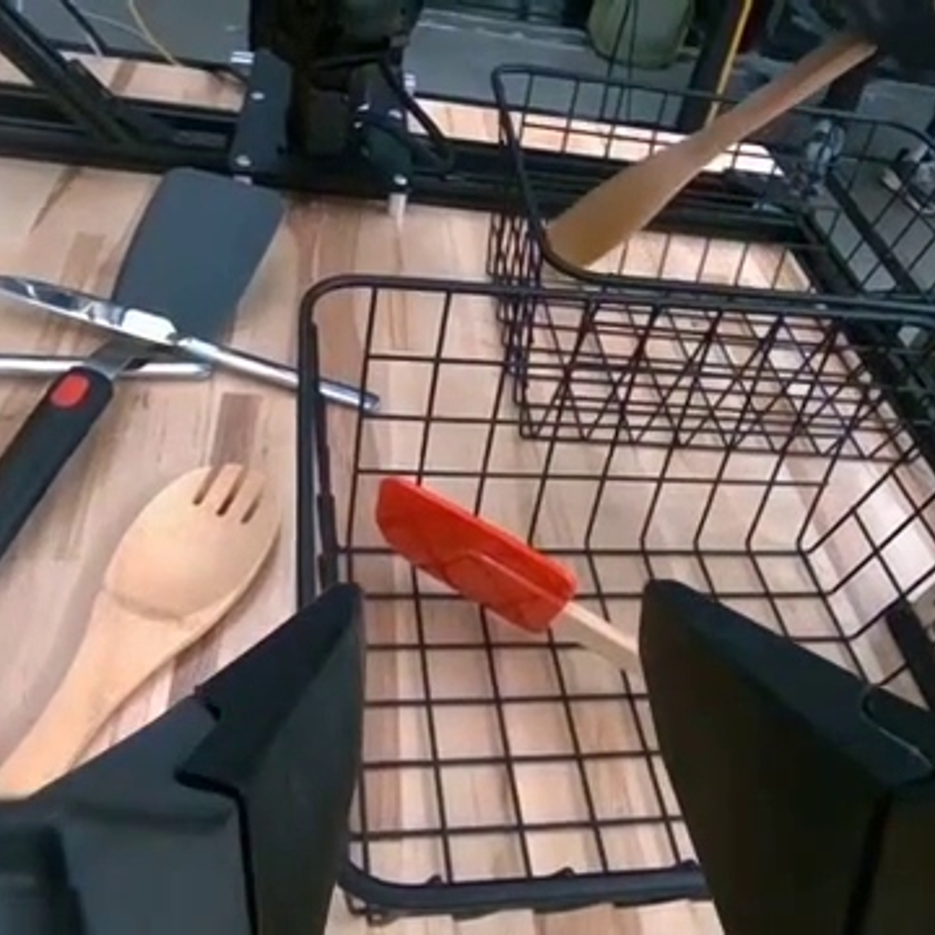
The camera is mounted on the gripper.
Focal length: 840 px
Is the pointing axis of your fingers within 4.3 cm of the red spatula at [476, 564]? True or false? false
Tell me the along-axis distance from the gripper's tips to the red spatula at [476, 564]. 20 cm
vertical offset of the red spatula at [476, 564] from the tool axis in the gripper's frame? down: 9 cm
